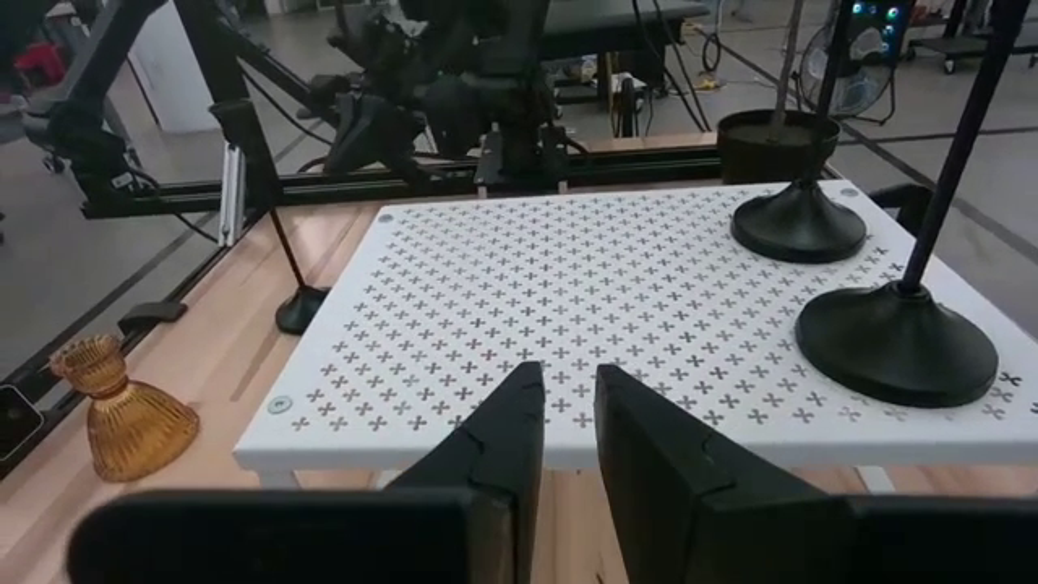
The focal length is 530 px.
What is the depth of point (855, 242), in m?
0.269
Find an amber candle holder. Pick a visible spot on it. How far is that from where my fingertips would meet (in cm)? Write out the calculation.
Where the fingertips would meet: pixel (570, 385), depth ≈ 10.9 cm
Amber candle holder: pixel (141, 427), depth ≈ 36.3 cm
Forward = object depth − fingertip depth = 36.3 − 10.9 = 25.4 cm
Right of the fingertips ≈ -27.3 cm
Down from the fingertips ≈ 7.3 cm
Distance = √(forward² + right² + down²) = √(25.4² + (-27.3)² + 7.3²) = 38.0 cm
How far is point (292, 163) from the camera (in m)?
0.762
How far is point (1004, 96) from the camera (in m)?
3.040
